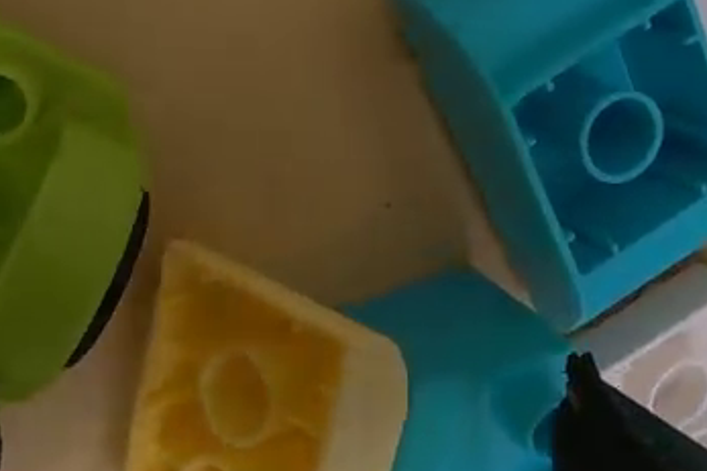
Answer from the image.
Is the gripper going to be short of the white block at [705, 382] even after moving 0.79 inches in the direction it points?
Yep.
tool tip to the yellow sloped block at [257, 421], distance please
The yellow sloped block at [257, 421] is 0.5 inches away.
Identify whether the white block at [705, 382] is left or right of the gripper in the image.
Hmm, right.
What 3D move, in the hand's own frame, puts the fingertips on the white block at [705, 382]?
The fingertips will meet the white block at [705, 382] after a gripper-frame move of 3.2 inches to the right, 1.1 inches down and 1.4 inches forward.
